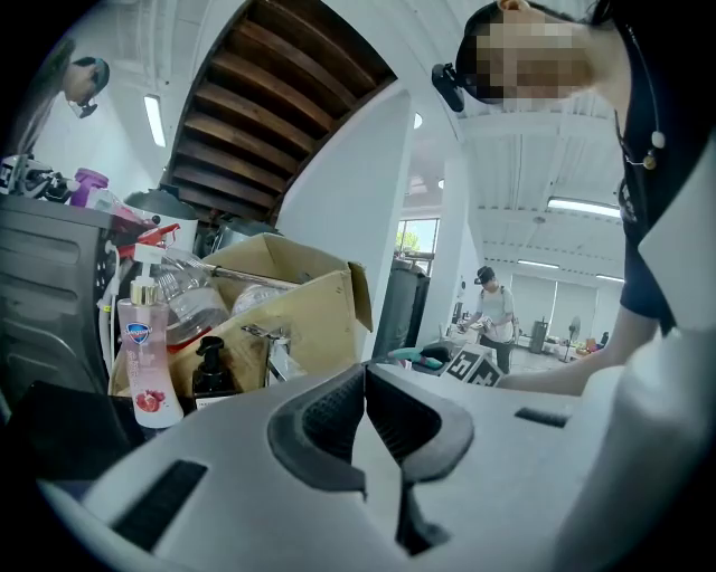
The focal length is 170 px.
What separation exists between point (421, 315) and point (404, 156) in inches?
52.92

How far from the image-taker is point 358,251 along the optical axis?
100.3 centimetres

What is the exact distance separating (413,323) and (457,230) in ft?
3.14

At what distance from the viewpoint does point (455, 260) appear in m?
1.38

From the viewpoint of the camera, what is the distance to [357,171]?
112.4 cm

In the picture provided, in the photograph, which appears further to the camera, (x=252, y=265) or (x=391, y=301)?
(x=391, y=301)

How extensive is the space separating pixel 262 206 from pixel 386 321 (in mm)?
1849

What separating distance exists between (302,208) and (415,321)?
5.213 feet

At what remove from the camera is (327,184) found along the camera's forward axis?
1.36 metres

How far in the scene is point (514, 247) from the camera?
3224mm

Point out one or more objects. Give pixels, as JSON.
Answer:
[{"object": "pink soap pump bottle", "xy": [147, 355]}, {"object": "black pump bottle", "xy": [209, 372]}]

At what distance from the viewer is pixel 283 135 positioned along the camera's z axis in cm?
108.9

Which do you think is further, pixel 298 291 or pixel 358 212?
pixel 358 212

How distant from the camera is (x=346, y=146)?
1.28 meters

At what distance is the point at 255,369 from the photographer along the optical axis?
272mm

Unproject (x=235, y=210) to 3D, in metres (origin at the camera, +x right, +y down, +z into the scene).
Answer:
(-1.445, -0.849, 1.602)

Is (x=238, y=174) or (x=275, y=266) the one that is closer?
(x=275, y=266)

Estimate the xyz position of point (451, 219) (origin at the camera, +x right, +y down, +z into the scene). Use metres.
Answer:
(0.872, -0.617, 1.447)
